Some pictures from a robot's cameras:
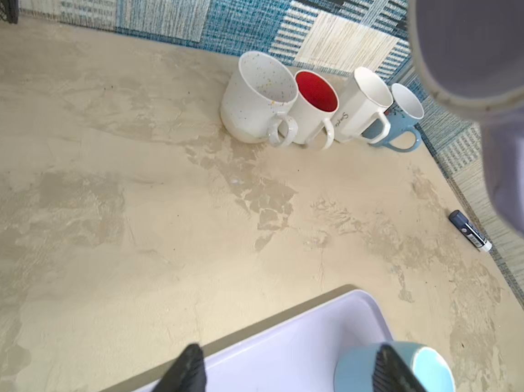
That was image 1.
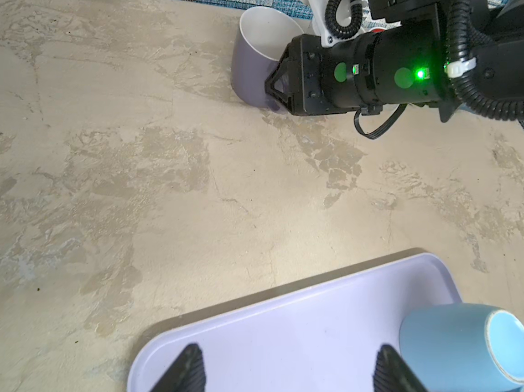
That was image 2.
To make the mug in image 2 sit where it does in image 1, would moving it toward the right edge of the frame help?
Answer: No
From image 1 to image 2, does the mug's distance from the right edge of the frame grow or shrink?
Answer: Shrink
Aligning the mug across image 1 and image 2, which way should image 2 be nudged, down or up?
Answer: Up
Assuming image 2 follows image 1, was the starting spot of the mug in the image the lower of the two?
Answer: No
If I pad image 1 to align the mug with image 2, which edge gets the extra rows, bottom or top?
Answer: Top
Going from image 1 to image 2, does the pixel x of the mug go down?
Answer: No
